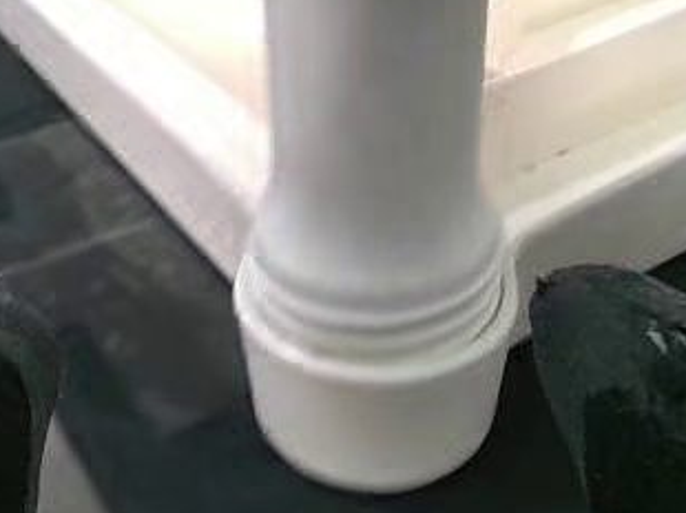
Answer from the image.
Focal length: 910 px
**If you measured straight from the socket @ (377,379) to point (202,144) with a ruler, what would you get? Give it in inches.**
about 3.5 inches

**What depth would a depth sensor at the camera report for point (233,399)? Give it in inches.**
about 8.4 inches

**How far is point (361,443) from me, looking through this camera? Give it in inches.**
about 7.2 inches

